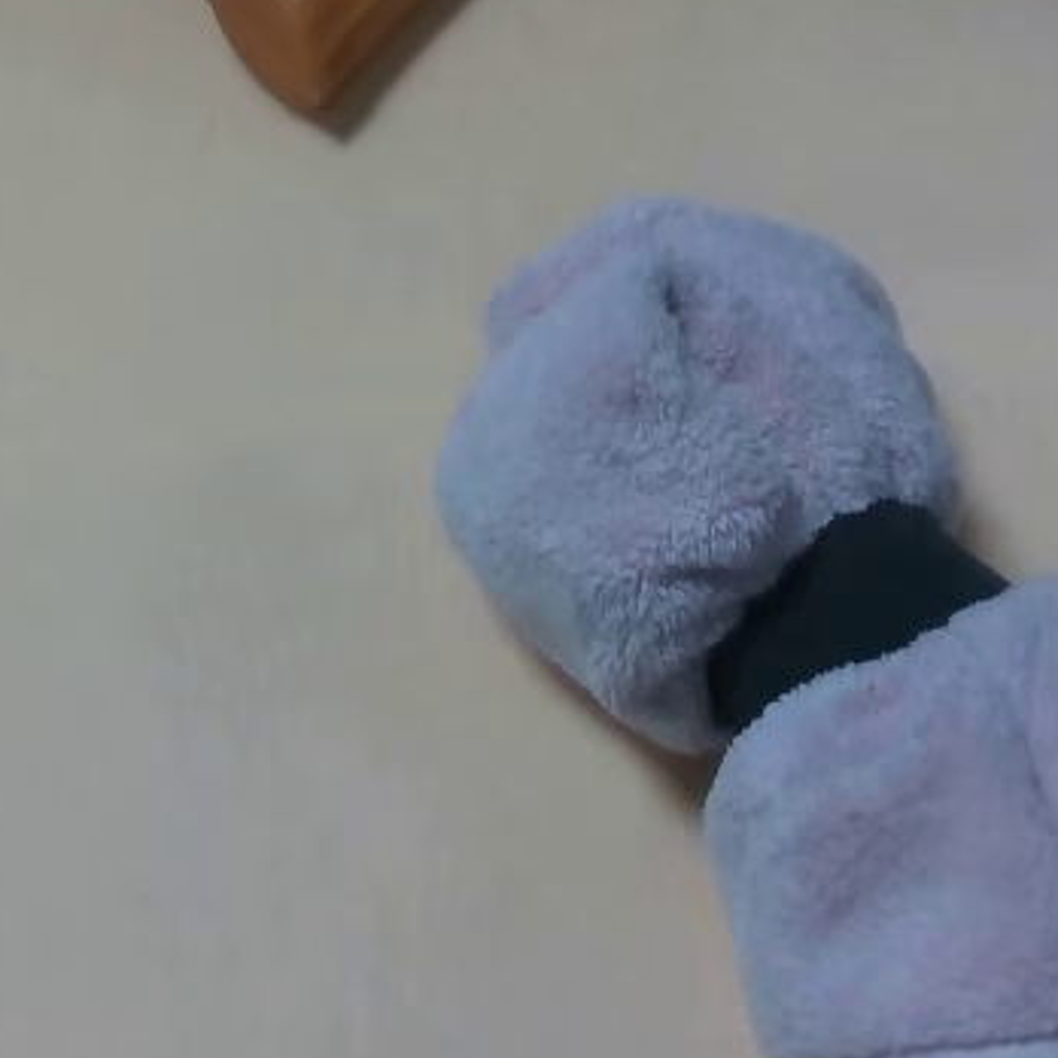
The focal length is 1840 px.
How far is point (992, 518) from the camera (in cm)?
40.1
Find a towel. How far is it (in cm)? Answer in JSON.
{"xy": [697, 390], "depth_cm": 31.7}
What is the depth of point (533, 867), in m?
0.368
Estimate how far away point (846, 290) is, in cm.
35.5
